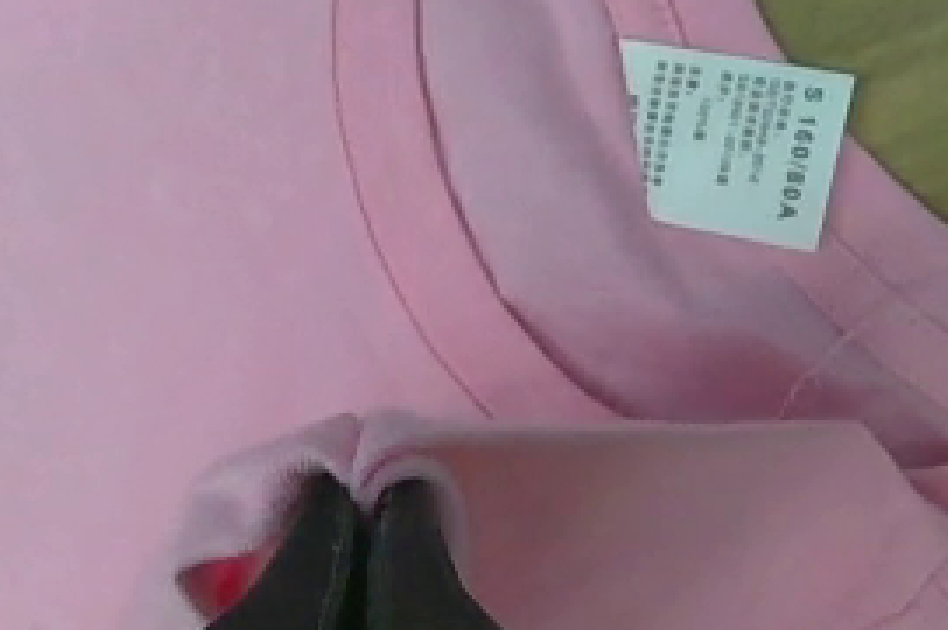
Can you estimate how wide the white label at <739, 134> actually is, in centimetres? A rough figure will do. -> 4 centimetres
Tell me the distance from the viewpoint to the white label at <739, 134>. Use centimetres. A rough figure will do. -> 24 centimetres
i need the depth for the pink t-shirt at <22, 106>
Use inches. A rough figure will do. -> 12 inches
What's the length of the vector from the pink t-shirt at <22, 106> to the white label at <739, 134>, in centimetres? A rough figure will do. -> 16 centimetres
